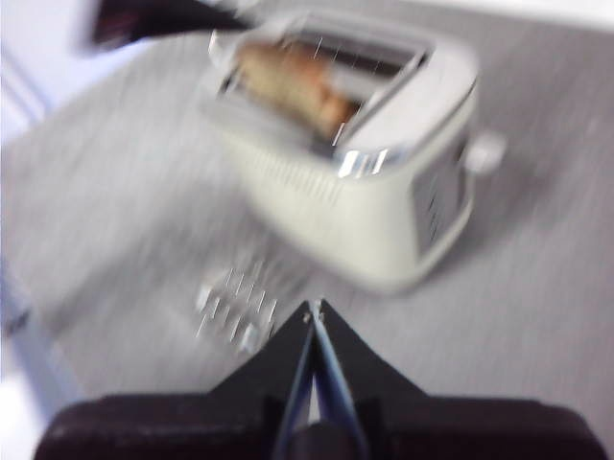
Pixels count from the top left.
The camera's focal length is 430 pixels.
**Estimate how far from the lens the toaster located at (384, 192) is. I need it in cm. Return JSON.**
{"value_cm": 31.4}

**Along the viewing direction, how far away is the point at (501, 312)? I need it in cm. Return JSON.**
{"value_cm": 39.4}

